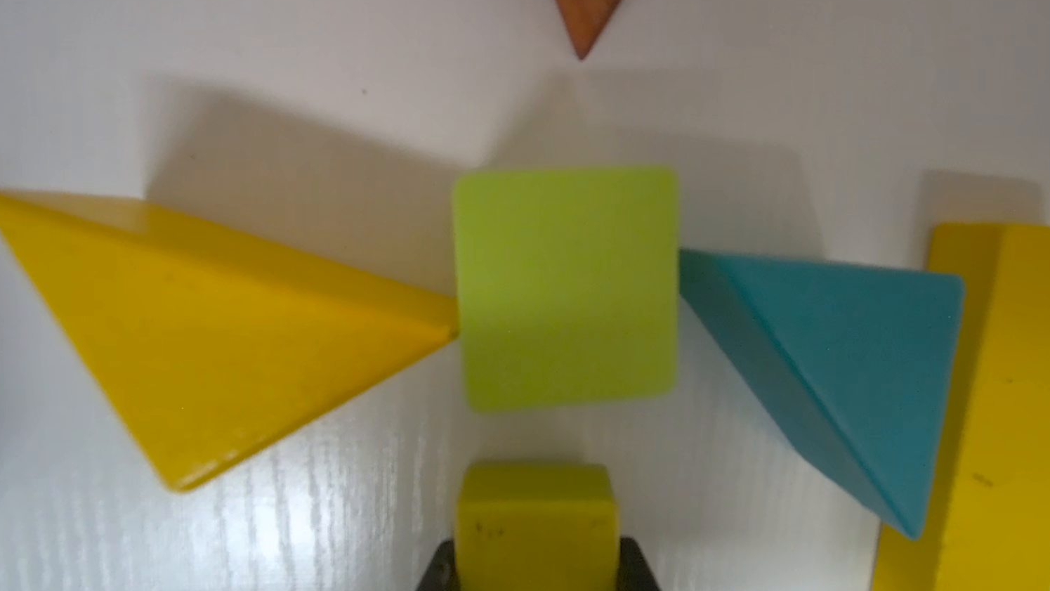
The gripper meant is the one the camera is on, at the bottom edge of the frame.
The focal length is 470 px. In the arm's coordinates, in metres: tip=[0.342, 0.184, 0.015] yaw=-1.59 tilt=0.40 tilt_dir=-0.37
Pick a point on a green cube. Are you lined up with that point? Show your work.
Green cube: pixel (565, 287)
Going straight down, the gripper lands at: (535, 571)
Offset right in the image ≈ 0.001 m
Offset up in the image ≈ 0.055 m
Image right, in the arm's axes = (cos(yaw), sin(yaw)) = (cos(-1.59), sin(-1.59)) = (-0.019, -1.000)
Image up, in the arm's axes = (-sin(yaw), cos(yaw)) = (1.000, -0.019)
Move = offset right × image right + offset up × image up = 0.001 × (-0.019, -1.000) + 0.055 × (1.000, -0.019) = (0.055, -0.002) m
Target = tip + move = (0.342, 0.184) + (0.055, -0.002) = (0.397, 0.182) m
Length of the move = √(0.055² + (-0.002)²) = 0.055 m
Lined up (within 0.02 m)? 0.055 ≥ 0.02, so no
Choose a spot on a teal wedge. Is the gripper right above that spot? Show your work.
Teal wedge: pixel (846, 358)
Going straight down, the gripper lands at: (535, 571)
Offset right in the image ≈ 0.047 m
Offset up in the image ≈ 0.044 m
Image right, in the arm's axes = (cos(yaw), sin(yaw)) = (cos(-1.59), sin(-1.59)) = (-0.019, -1.000)
Image up, in the arm's axes = (-sin(yaw), cos(yaw)) = (1.000, -0.019)
Move = offset right × image right + offset up × image up = 0.047 × (-0.019, -1.000) + 0.044 × (1.000, -0.019) = (0.043, -0.048) m
Target = tip + move = (0.342, 0.184) + (0.043, -0.048) = (0.385, 0.136) m
Length of the move = √(0.043² + (-0.048)²) = 0.064 m
Lined up (within 0.02 m)? 0.064 ≥ 0.02, so no
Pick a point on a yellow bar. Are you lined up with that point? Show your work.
Yellow bar: pixel (536, 582)
Going straight down, the gripper lands at: (535, 571)
Offset right in the image ≈ -0.001 m
Offset up in the image ≈ 0.006 m (as if seen from straight overhead; perspective puts the point's pixel below the landing spot)
Image right, in the arm's axes = (cos(yaw), sin(yaw)) = (cos(-1.59), sin(-1.59)) = (-0.019, -1.000)
Image up, in the arm's axes = (-sin(yaw), cos(yaw)) = (1.000, -0.019)
Move = offset right × image right + offset up × image up = -0.001 × (-0.019, -1.000) + 0.006 × (1.000, -0.019) = (0.006, 0.001) m
Target = tip + move = (0.342, 0.184) + (0.006, 0.001) = (0.348, 0.185) m
Length of the move = √(0.006² + 0.001²) = 0.006 m
Lined up (within 0.02 m)? 0.006 < 0.02, so yes
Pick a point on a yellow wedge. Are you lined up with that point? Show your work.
Yellow wedge: pixel (227, 333)
Going straight down, the gripper lands at: (535, 571)
Offset right in the image ≈ -0.046 m
Offset up in the image ≈ 0.049 m
Image right, in the arm's axes = (cos(yaw), sin(yaw)) = (cos(-1.59), sin(-1.59)) = (-0.019, -1.000)
Image up, in the arm's axes = (-sin(yaw), cos(yaw)) = (1.000, -0.019)
Move = offset right × image right + offset up × image up = -0.046 × (-0.019, -1.000) + 0.049 × (1.000, -0.019) = (0.050, 0.045) m
Target = tip + move = (0.342, 0.184) + (0.050, 0.045) = (0.392, 0.229) m
Length of the move = √(0.050² + 0.045²) = 0.067 m
Lined up (within 0.02 m)? 0.067 ≥ 0.02, so no
